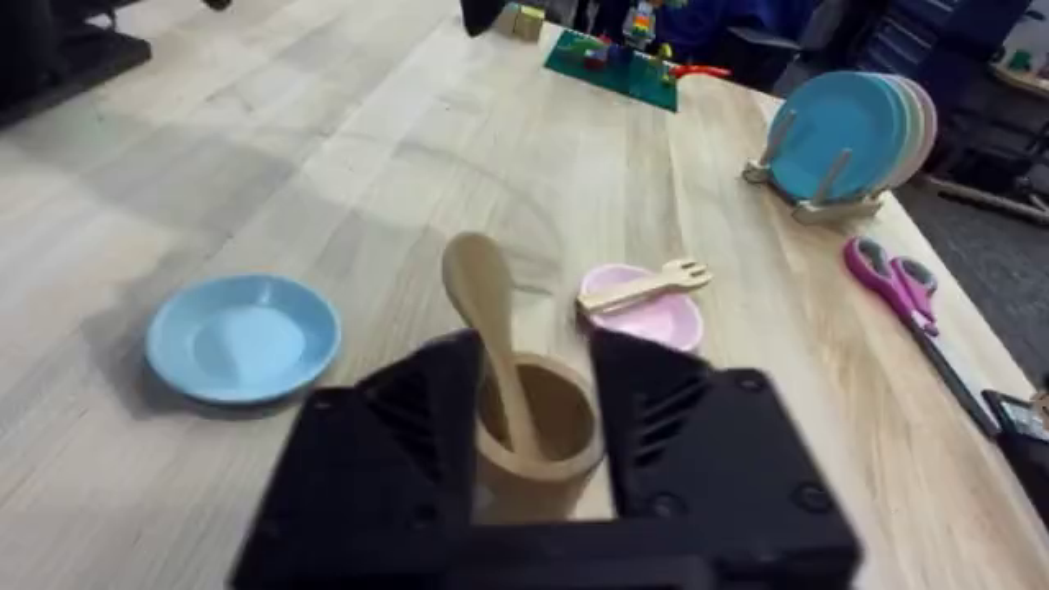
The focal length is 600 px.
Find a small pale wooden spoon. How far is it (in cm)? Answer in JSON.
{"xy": [476, 271], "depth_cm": 23.2}
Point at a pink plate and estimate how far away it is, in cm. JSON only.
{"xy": [661, 320], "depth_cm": 36.8}
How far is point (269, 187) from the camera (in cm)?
37.2
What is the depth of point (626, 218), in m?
0.462
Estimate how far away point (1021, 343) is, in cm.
230.5
